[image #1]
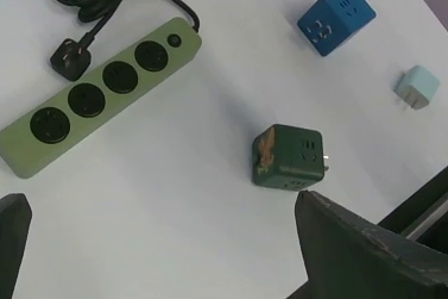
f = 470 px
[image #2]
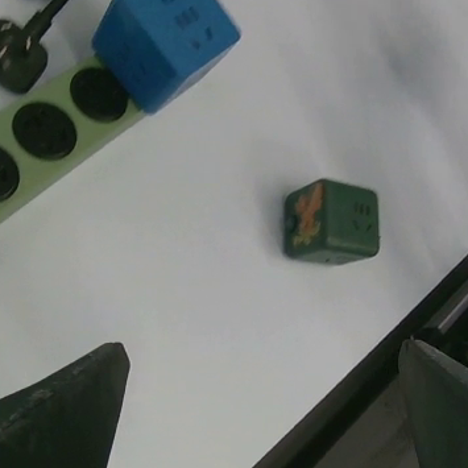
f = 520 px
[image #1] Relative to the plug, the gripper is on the right.
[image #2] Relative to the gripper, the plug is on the left.
